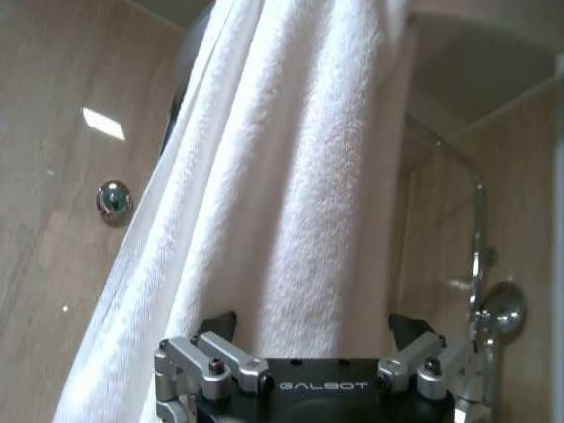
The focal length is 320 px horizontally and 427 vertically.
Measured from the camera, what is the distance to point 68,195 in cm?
87.6

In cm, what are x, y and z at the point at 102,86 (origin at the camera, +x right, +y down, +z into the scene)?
(-51.3, -26.8, 94.1)

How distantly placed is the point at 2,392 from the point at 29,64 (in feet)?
2.09

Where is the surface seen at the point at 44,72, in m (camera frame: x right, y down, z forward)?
(-0.656, -0.288, 0.919)

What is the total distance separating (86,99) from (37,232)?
0.30m

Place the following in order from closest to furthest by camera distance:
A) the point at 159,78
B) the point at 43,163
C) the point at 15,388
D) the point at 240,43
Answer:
the point at 240,43 → the point at 15,388 → the point at 43,163 → the point at 159,78

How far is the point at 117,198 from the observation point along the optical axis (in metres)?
0.89

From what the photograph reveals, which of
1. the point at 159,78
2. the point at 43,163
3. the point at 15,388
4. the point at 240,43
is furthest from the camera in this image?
the point at 159,78

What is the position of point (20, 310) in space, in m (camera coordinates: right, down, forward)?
(-0.645, 0.184, 0.816)

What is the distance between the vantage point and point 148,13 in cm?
100.4

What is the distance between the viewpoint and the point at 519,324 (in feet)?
2.00

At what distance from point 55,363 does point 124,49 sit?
26.30 inches

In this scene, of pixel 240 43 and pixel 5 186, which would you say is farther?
pixel 5 186

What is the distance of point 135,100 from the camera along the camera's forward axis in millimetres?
956

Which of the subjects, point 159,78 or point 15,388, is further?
point 159,78

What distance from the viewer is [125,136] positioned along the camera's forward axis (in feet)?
3.07

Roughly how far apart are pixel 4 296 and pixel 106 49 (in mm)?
558

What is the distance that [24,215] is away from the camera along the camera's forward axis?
0.85 meters

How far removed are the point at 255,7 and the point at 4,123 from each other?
89.3cm

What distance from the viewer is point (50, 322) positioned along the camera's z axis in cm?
82.5

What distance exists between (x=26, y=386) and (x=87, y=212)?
1.112ft

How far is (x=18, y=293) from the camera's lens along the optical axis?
0.82 m
